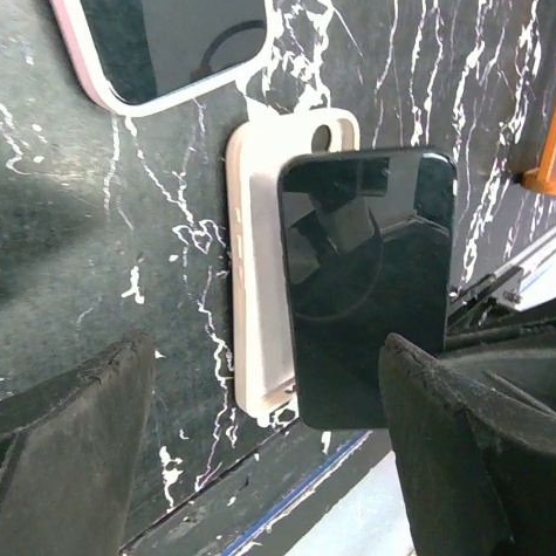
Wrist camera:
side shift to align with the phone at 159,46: Left: 3 cm.
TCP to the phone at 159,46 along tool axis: 7 cm.
